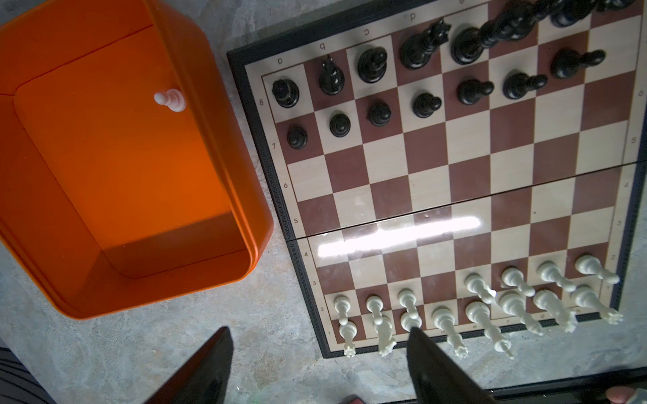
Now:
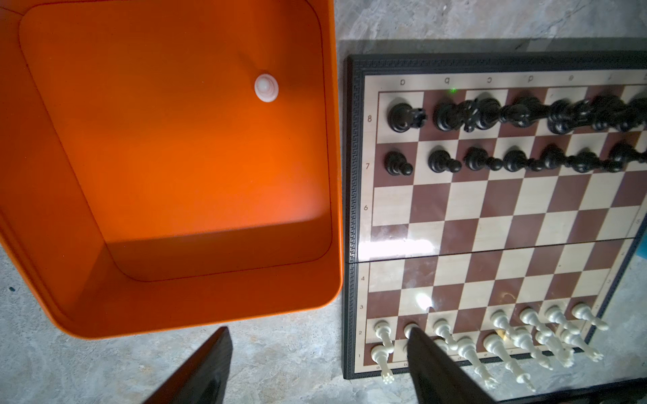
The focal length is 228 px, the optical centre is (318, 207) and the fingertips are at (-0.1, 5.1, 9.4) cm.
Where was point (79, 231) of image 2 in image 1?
[77, 242]
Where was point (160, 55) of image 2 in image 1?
[99, 96]
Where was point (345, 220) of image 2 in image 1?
[272, 200]
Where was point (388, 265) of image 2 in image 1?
[326, 238]
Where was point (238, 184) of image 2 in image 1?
[180, 186]
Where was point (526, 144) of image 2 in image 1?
[434, 85]
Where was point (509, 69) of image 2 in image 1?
[387, 13]
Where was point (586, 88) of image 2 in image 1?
[487, 5]
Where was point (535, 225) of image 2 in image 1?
[481, 170]
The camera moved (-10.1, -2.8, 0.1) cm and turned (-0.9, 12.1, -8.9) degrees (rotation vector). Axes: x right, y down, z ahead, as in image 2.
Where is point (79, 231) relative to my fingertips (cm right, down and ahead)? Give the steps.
Same point in image 1: (77, 242)
Lens distortion: small
Corrected for the turn = (77, 242) rotated by (0.9, -12.1, 8.9) degrees = (-60, 195)
Parallax in x = -60 − 79 = -139 px
Pixels from centre = -60 − 318 = -378 px
Depth = (focal length × move right − pixels from centre × move ahead) ÷ parallax = (228 × (-10.1) − (-378) × 0.1) ÷ (-139) = (-2302.8 − (-37.8)) ÷ (-139) = -2265 ÷ (-139) = 16.3 cm
Right of the camera ≈ -17.2 cm
Down from the camera ≈ 1.6 cm
From the fingertips = (right, down, depth) − fingertips = (-17.2, 1.6, 16.3) − (-0.1, 5.1, 9.4) = (-17.1, -3.5, 6.9) cm
Would closing now pinch that exact spot? no
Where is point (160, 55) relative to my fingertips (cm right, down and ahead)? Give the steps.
Same point in image 1: (99, 96)
Lens distortion: small
Corrected for the turn = (99, 96) rotated by (0.9, -12.1, 8.9) degrees = (7, 14)
Parallax in x = 7 − 160 = -153 px
Pixels from centre = 7 − 318 = -311 px
Depth = (focal length × move right − pixels from centre × move ahead) ÷ parallax = (228 × (-10.1) − (-311) × 0.1) ÷ (-153) = (-2302.8 − (-31.1)) ÷ (-153) = -2271.7 ÷ (-153) = 14.8 cm
Right of the camera ≈ -10.3 cm
Down from the camera ≈ -9.3 cm
From the fingertips = (right, down, depth) − fingertips = (-10.3, -9.3, 14.8) − (-0.1, 5.1, 9.4) = (-10.2, -14.4, 5.4) cm
Would closing now pinch that exact spot? no
